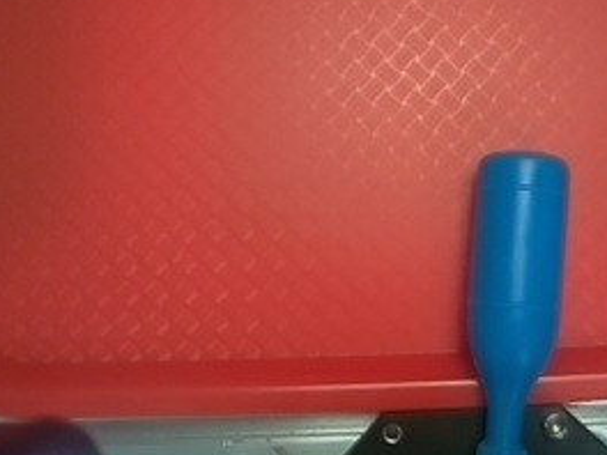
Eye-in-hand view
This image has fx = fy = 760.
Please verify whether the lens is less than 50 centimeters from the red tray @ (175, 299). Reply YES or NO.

YES

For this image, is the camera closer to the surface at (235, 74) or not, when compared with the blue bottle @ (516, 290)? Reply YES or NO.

NO

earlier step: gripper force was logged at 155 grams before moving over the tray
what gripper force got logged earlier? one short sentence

the gripper force was logged at 155 grams.

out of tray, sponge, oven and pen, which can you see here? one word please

tray

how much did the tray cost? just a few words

can't tell from a photo

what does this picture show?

a smooth, bottle-shaped object lies over the edge of a textured plastic tray, with some metal and a dark bracket along the bottom.

